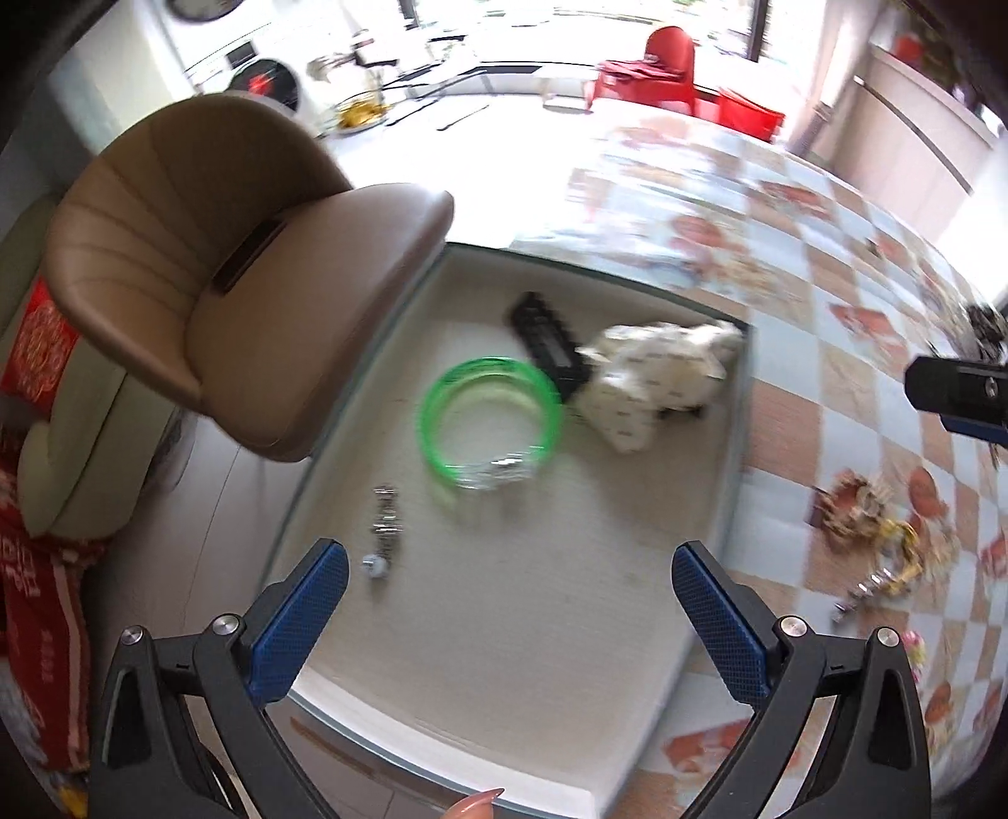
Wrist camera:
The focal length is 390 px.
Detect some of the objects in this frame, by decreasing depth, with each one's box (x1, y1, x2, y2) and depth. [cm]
black plastic hair clip: [507, 291, 592, 403], 22.6 cm
green bracelet: [418, 357, 563, 490], 22.4 cm
silver charm: [362, 484, 403, 579], 20.4 cm
crumpled white cloth: [573, 322, 743, 453], 18.1 cm
white tray: [268, 245, 751, 819], 18.0 cm

